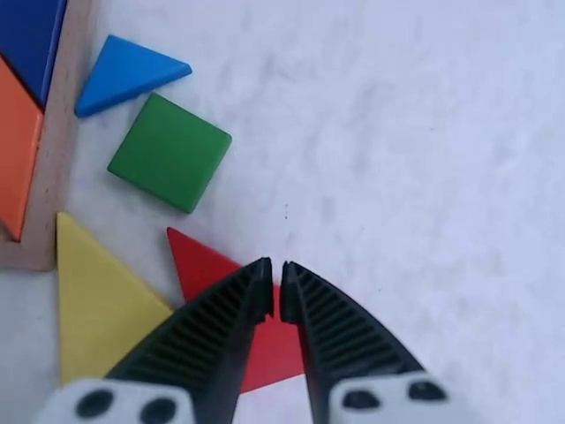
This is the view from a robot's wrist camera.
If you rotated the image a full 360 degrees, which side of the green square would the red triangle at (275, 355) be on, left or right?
right
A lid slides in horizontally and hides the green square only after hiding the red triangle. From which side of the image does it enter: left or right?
right
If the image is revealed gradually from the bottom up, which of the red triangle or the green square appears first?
the red triangle
